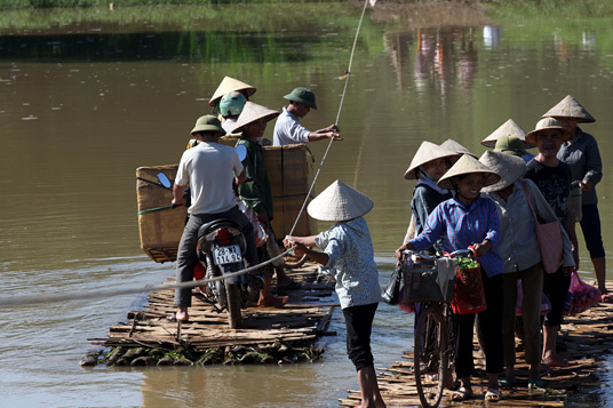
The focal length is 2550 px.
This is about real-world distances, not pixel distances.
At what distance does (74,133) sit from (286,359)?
17.6m

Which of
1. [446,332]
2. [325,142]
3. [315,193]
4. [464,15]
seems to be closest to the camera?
[446,332]

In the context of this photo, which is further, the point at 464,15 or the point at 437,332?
the point at 464,15

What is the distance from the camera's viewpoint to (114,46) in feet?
167

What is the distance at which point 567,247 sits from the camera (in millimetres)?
14001

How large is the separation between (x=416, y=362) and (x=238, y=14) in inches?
1994

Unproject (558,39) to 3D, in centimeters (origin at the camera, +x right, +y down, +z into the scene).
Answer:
(489, -319, 4938)

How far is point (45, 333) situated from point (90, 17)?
46385mm

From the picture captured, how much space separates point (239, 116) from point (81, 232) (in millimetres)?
5383

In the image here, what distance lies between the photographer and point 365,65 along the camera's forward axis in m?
43.8

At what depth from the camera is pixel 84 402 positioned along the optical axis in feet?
46.9

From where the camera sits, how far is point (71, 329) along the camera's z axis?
56.8 feet

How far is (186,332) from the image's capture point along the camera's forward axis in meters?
16.0

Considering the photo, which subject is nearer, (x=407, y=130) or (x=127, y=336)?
(x=127, y=336)

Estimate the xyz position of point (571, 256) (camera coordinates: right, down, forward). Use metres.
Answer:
(1.46, 0.29, 14.02)

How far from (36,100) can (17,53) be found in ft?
34.7

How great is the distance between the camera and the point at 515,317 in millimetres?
13864

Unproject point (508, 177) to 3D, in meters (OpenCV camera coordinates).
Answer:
(1.05, -0.14, 13.27)

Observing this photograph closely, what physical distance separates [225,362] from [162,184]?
157 cm

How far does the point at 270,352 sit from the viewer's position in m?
15.5

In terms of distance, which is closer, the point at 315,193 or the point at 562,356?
the point at 562,356

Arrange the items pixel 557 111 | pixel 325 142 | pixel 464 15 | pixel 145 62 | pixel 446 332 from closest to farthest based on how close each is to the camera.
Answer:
pixel 446 332
pixel 557 111
pixel 325 142
pixel 145 62
pixel 464 15

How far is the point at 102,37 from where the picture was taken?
54214mm
